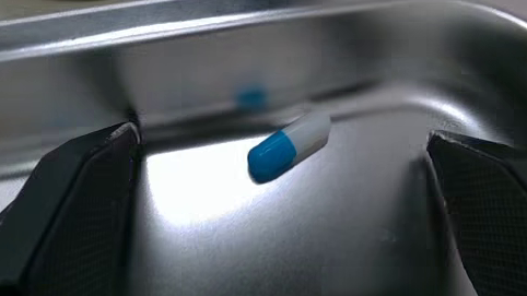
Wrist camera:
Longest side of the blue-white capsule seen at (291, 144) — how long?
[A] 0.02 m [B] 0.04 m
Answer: A
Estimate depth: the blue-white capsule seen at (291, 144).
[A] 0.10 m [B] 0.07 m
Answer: A
